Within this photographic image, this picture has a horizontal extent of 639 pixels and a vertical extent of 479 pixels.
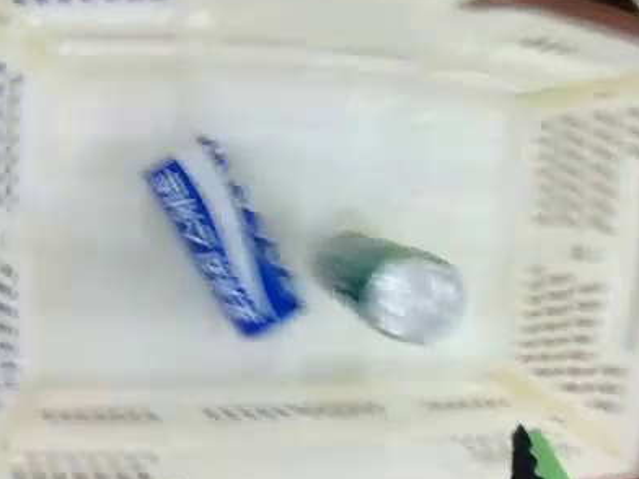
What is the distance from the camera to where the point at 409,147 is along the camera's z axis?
1.418 feet

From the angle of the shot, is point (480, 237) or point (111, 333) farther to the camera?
point (480, 237)

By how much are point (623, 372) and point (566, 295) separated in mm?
79

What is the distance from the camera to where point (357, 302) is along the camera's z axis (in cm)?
31.9

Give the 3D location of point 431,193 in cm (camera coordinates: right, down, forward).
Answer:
(8.4, -3.6, 44.0)

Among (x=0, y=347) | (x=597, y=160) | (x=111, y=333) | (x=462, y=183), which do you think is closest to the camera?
(x=0, y=347)

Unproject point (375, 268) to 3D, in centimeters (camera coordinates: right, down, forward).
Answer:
(3.0, 1.5, 30.9)

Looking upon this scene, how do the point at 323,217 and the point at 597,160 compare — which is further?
the point at 323,217

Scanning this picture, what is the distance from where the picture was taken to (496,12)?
24.4 cm

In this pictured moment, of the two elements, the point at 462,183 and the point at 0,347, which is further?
the point at 462,183

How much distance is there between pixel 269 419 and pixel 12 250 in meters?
0.196

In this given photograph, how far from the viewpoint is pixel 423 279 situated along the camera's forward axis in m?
0.307

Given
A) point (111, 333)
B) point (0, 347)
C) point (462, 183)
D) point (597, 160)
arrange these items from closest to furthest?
point (0, 347), point (597, 160), point (111, 333), point (462, 183)

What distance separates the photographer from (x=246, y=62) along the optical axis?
1.300ft

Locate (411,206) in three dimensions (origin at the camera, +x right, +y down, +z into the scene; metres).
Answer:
(0.069, -0.025, 0.438)

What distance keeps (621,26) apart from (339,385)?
12.47 inches

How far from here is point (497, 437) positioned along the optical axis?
351 millimetres

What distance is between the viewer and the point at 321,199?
423 mm

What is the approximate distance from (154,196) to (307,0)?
196mm

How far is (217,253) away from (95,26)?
0.156 metres

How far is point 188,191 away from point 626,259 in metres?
0.271

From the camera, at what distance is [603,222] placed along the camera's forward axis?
0.353m

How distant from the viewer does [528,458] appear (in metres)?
0.120
